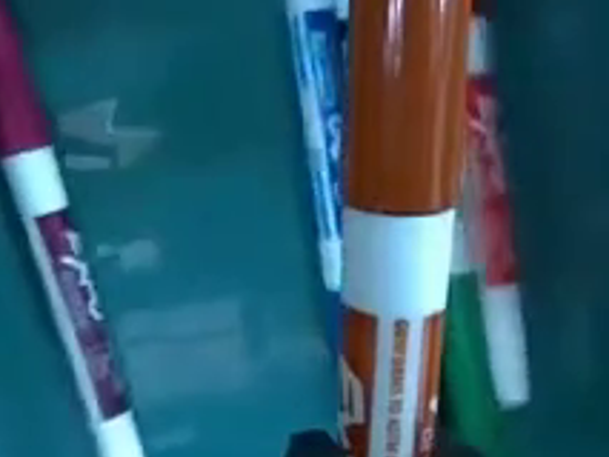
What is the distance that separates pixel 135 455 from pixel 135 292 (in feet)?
0.129

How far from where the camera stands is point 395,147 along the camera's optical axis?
8.5cm

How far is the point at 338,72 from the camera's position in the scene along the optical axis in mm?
209

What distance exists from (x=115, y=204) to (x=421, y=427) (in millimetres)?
140

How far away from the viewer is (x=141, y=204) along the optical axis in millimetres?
219

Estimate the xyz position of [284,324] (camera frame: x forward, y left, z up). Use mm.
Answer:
(227, 5, -24)

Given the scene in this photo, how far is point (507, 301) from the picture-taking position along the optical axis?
0.219 meters

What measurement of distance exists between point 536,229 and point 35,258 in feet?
0.376

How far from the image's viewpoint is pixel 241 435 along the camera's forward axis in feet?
0.749

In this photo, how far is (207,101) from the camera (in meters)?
0.218

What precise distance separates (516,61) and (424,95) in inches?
5.44

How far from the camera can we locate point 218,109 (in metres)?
0.219

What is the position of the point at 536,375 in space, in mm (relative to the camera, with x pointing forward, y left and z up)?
(222, -56, -36)

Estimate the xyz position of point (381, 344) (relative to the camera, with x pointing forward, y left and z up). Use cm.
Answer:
(9.0, -0.8, -1.1)

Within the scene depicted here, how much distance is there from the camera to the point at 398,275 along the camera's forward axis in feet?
0.289

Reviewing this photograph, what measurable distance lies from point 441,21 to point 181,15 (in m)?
0.141

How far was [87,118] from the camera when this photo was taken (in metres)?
0.215
